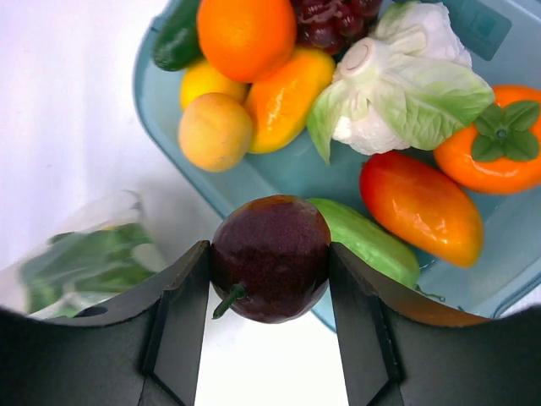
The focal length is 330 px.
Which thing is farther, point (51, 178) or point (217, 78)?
point (51, 178)

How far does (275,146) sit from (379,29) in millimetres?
128

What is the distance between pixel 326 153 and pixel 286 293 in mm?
185

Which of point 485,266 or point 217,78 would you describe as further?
point 217,78

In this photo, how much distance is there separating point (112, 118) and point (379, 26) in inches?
13.53

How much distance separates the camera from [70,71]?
1.497 feet

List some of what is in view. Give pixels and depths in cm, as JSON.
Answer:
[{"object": "red-orange fruit", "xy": [419, 208], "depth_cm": 25.0}, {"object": "white-green cabbage", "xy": [397, 93], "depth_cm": 22.2}, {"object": "bag", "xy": [81, 258], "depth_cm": 23.1}, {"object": "round dark red fruit", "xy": [270, 254], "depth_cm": 12.9}]

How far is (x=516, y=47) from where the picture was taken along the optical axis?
8.71 inches

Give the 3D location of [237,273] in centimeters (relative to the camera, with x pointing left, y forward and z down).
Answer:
(1.4, 13.0, 2.6)

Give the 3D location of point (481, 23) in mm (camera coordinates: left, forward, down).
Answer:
(-144, 228, -127)

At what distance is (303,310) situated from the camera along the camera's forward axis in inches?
5.35

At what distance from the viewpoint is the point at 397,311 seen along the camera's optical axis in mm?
72

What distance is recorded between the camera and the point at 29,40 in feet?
1.597

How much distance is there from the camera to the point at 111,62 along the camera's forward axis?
1.411 feet

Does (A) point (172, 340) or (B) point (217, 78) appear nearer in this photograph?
(A) point (172, 340)

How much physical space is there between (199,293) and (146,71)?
266 millimetres

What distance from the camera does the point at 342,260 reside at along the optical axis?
12.0 centimetres

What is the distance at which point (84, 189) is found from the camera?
44.4 cm
